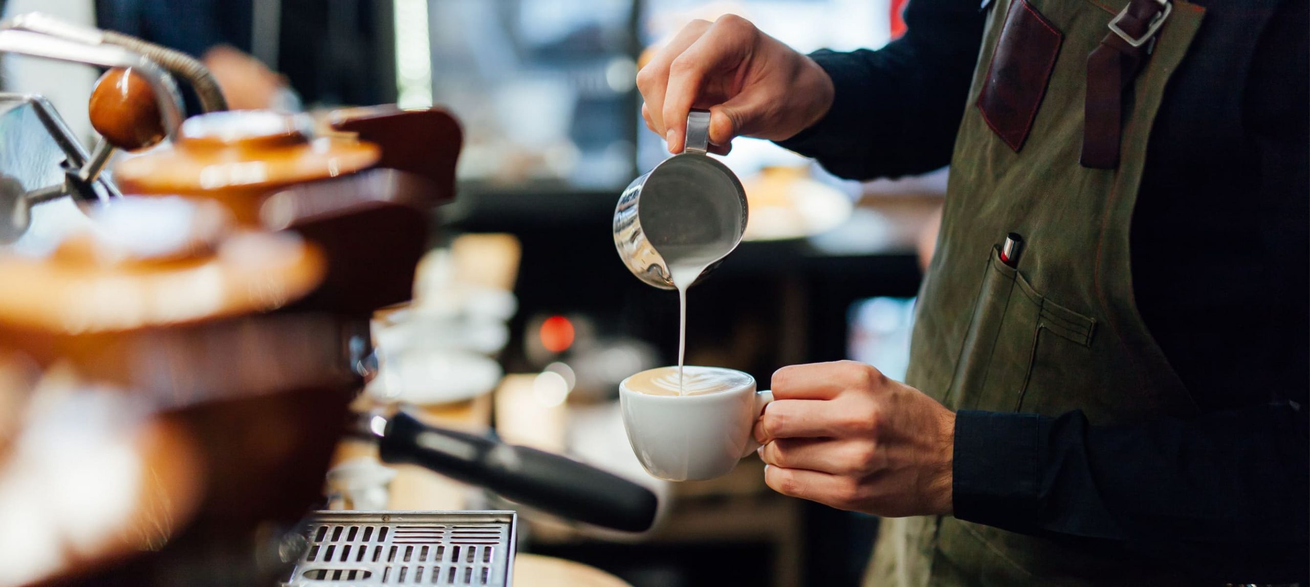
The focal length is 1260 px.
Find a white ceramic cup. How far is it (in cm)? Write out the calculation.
Position in the image: (693, 428)
Endpoints: (628, 437), (759, 417)
Apparent size = sqrt((759 - 628)^2 + (437 - 417)^2) = 133 px
True size: about 9.3 cm
Depth = focal length * true size / apparent size = 1260 * 9.3 / 133 = 88.1 cm
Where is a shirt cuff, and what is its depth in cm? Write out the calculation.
Position in the image: (997, 468)
Endpoints: (996, 526), (997, 413)
Apparent size = sqrt((997 - 996)^2 + (526 - 413)^2) = 113 px
True size: about 7.8 cm
Depth = focal length * true size / apparent size = 1260 * 7.8 / 113 = 87.0 cm
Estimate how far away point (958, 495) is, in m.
0.871
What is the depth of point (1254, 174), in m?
0.846
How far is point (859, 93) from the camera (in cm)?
116.7
